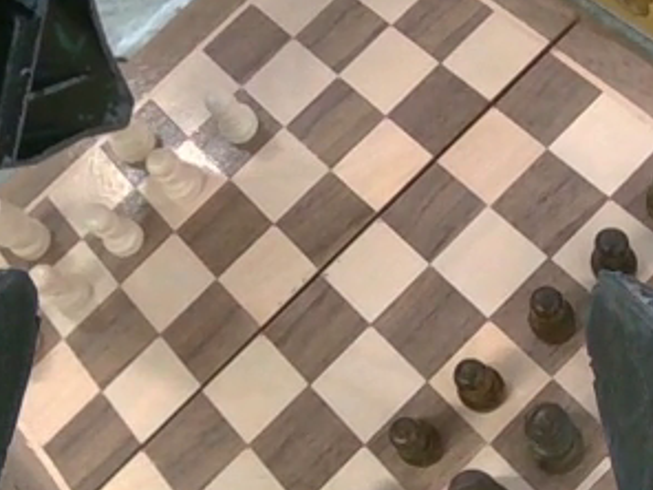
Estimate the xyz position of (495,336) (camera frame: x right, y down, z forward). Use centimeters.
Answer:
(5.9, 3.2, 33.6)

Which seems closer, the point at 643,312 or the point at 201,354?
the point at 643,312

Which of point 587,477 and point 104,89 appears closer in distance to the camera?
point 587,477

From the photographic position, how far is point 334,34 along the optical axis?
1.311ft

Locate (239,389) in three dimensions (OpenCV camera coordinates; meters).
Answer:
(-0.032, 0.053, 0.357)

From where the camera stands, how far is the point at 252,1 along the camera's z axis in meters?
0.420

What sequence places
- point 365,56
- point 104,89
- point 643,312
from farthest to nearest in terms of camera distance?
point 365,56, point 104,89, point 643,312

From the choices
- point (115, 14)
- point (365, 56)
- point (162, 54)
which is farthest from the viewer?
point (115, 14)

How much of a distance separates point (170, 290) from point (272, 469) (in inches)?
3.26

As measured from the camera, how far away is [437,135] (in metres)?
0.368

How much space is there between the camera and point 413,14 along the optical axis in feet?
1.283

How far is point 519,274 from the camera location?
0.340 metres

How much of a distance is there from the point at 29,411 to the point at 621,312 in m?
0.302

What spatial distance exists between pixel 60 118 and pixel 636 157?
0.203 m

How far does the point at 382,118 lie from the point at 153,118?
0.104 meters

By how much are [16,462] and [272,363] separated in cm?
10.8

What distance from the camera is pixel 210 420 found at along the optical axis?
356 mm

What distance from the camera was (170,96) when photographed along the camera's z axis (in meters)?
0.415

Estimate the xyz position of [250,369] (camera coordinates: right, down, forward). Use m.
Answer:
(-0.028, 0.046, 0.358)

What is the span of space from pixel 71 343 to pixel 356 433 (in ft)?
0.407

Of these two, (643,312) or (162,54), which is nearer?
(643,312)

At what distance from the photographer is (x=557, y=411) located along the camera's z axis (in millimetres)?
285

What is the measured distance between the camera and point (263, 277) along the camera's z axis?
370 millimetres
